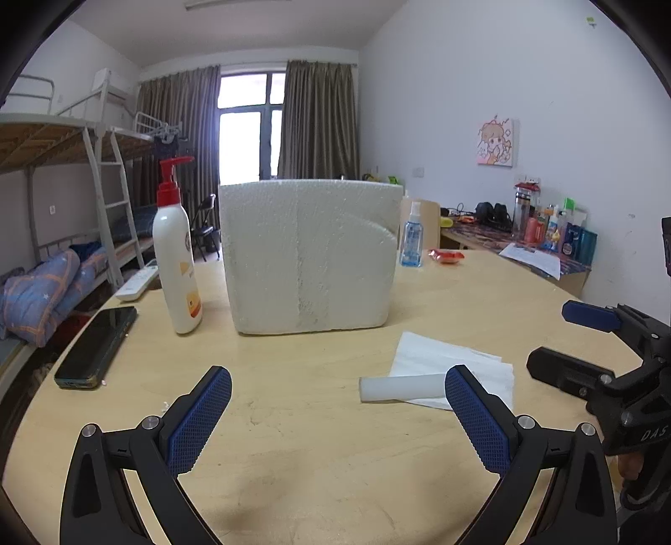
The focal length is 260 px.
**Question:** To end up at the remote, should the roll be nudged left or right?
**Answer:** left

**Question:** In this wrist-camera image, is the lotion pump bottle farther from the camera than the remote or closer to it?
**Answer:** closer

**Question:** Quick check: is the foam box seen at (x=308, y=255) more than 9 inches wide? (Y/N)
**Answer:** N

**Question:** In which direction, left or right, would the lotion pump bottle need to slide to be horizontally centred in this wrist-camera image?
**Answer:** right

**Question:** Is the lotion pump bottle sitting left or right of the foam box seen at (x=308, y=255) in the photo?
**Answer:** left

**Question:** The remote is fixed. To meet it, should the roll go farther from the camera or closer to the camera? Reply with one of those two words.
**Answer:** farther

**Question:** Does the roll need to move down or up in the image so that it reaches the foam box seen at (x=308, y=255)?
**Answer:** up

